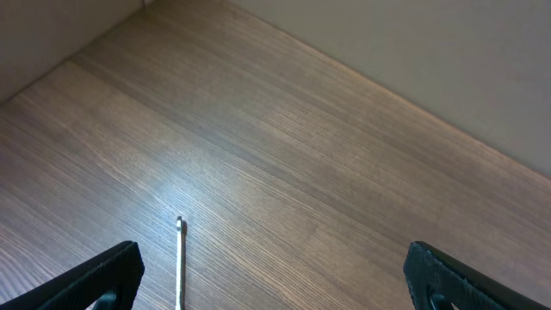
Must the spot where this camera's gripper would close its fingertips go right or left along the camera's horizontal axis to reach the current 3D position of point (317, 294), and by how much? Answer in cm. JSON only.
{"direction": "right", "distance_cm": 5.0}

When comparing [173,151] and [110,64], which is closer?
[173,151]

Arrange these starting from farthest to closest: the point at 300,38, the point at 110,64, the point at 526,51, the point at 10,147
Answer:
the point at 300,38 → the point at 110,64 → the point at 10,147 → the point at 526,51

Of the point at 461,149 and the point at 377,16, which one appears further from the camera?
the point at 461,149

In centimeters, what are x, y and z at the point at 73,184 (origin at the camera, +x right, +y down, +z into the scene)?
(-26.5, 3.7, 36.1)

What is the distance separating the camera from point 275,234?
362 mm

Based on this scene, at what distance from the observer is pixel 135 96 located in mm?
430

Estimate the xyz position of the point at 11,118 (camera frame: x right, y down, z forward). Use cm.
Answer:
(-37.6, -5.3, 39.3)

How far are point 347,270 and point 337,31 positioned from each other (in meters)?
0.377

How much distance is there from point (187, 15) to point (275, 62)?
7.70 inches

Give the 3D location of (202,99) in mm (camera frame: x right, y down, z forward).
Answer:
(-117, -89, 442)

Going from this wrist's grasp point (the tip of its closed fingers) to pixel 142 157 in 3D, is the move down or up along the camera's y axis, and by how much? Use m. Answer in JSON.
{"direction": "up", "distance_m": 0.032}

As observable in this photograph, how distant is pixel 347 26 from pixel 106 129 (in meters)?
0.406

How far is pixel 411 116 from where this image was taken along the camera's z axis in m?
0.474

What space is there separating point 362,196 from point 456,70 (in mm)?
237

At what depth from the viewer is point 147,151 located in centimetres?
39.3

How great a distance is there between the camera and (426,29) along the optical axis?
1.298 feet

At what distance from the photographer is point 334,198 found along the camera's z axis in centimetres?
39.3

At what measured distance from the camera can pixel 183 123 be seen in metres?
0.419

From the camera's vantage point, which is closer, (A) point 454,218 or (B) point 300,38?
(A) point 454,218

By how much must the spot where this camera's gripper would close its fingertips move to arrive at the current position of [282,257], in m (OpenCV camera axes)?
(0.008, 0.093, 0.255)

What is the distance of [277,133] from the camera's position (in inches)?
16.92

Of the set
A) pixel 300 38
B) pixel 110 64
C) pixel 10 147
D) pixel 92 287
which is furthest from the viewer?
pixel 300 38

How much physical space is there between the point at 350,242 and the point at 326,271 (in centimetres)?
5.1

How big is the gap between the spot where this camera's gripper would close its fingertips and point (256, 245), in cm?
27.1

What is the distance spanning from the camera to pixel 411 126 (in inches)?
18.32

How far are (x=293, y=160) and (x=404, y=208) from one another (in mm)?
173
